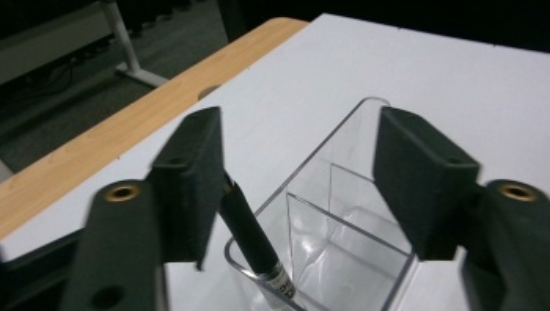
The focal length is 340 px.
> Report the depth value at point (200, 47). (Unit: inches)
Along the camera's viewing axis, point (200, 47) is 75.4 in out.
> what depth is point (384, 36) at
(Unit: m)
From the lens, point (384, 36) is about 0.475 m away.
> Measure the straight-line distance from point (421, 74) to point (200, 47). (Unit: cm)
In the real scene, point (421, 74) and point (200, 47) are separated by 170.8 cm, point to point.
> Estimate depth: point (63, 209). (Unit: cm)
Along the camera's viewing axis, point (63, 209) is 28.9 cm out.
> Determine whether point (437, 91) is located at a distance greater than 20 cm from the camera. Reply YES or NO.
YES
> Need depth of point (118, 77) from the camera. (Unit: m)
The z-distance from the camera to point (118, 77) is 1.762 m.
